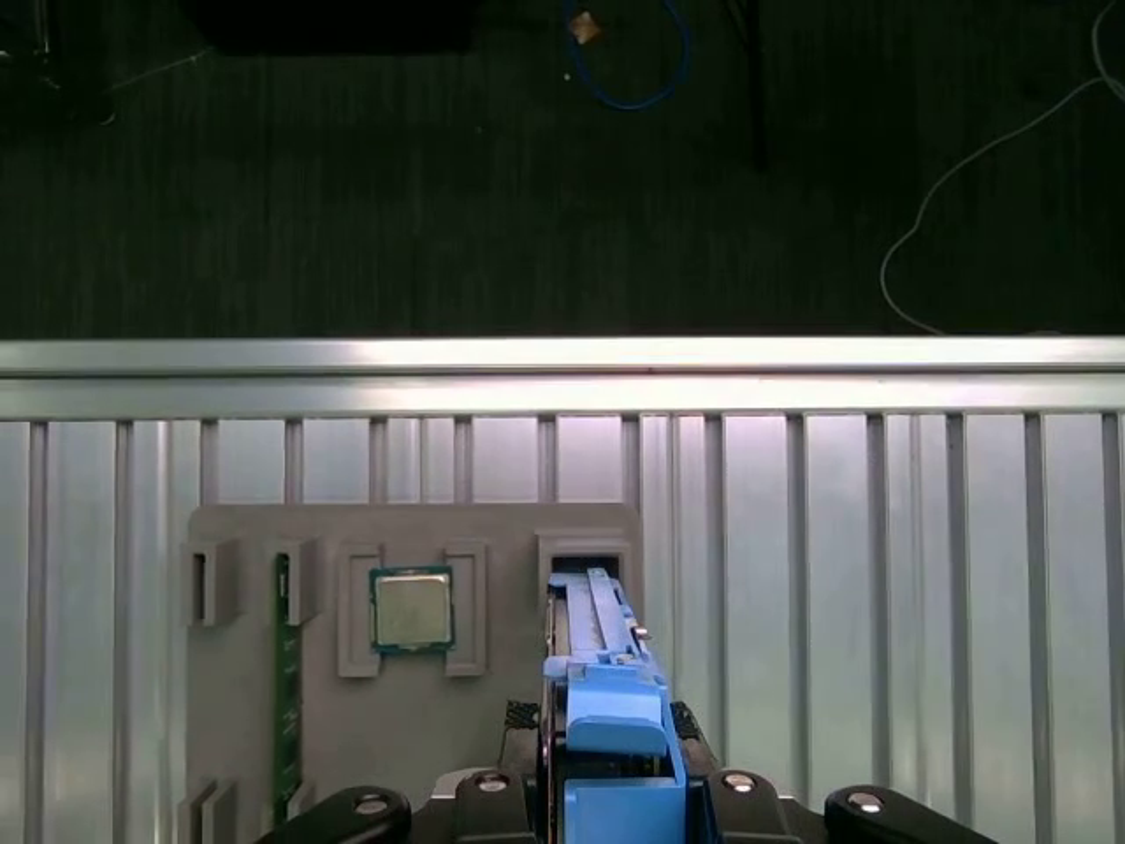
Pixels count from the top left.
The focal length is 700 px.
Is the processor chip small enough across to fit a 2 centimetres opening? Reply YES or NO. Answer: NO
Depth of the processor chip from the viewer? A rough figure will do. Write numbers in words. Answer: Thirty centimetres
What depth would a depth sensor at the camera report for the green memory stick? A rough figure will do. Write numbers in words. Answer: Twenty-nine centimetres
